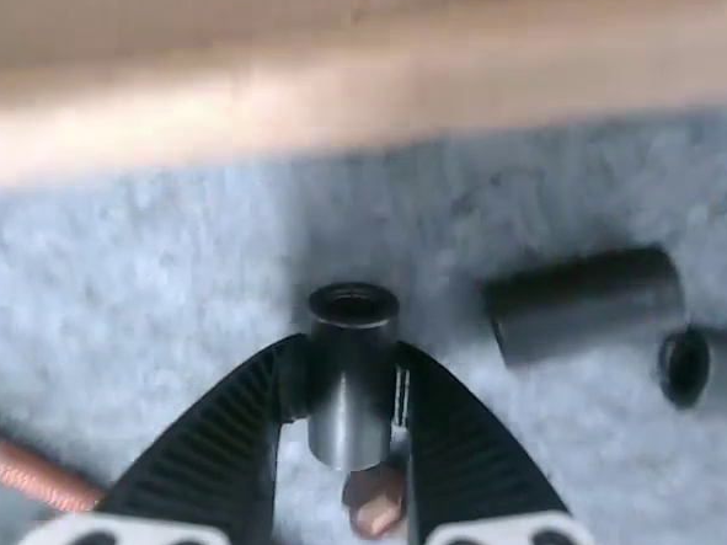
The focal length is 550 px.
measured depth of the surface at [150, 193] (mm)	112
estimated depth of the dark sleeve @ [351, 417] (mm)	107
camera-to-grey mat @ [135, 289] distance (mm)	122
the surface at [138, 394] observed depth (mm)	134
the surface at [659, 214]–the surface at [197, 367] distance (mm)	105
